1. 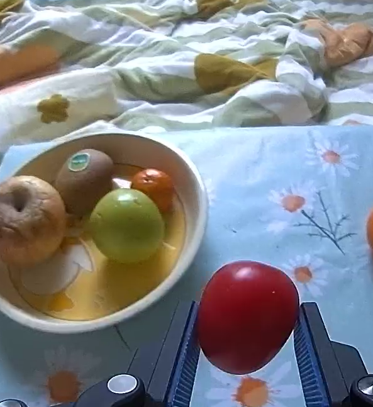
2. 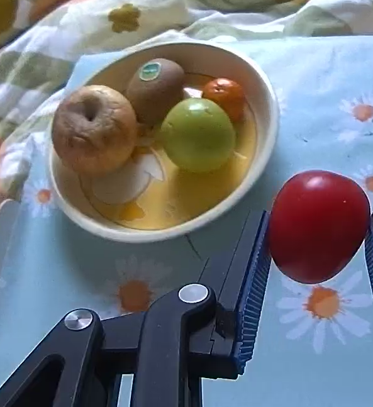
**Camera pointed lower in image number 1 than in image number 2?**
no

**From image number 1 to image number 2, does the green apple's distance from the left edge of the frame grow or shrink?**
grow

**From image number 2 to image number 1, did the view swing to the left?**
no

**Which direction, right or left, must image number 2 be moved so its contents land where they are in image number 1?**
left

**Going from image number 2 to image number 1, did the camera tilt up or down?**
up

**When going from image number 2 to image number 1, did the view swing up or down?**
up

